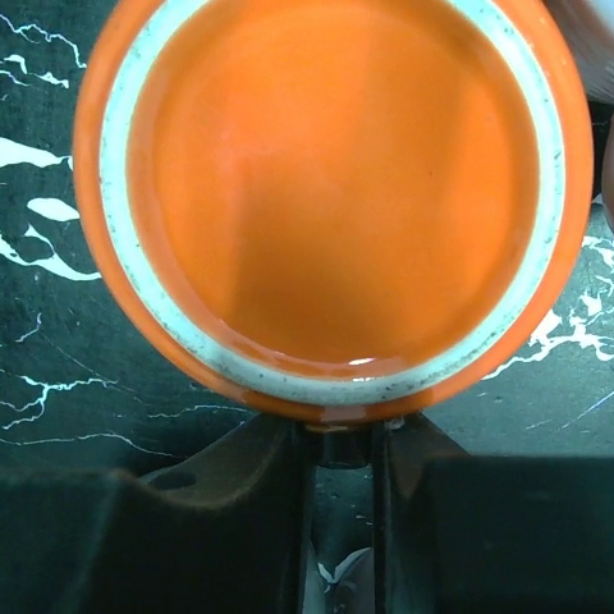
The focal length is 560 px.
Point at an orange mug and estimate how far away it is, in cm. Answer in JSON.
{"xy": [335, 192], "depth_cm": 9.6}
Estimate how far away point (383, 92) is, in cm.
9.2
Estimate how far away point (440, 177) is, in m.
0.095
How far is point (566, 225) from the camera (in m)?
0.094
